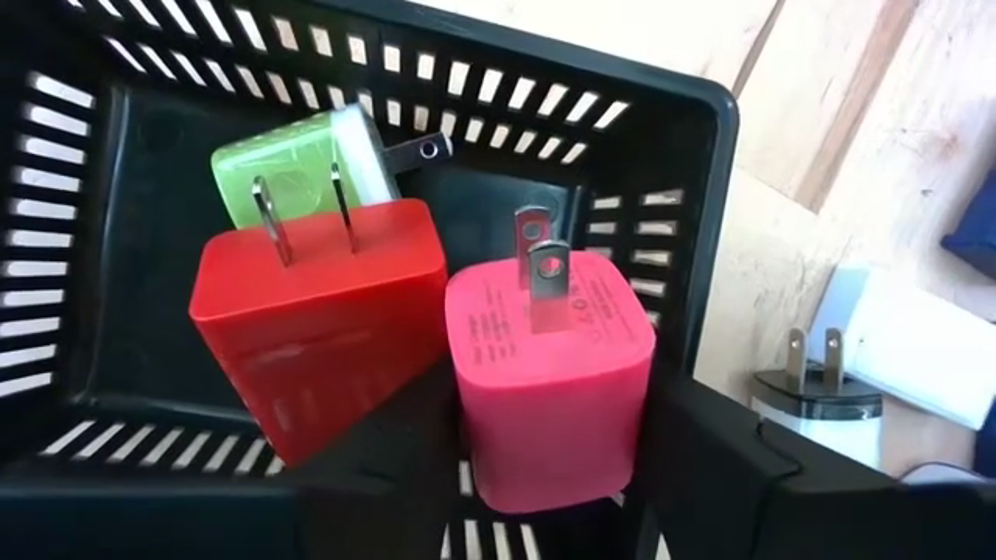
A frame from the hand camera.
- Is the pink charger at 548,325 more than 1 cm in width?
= yep
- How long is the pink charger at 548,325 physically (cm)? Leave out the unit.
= 5.5
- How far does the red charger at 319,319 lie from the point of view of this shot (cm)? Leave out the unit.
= 9.2
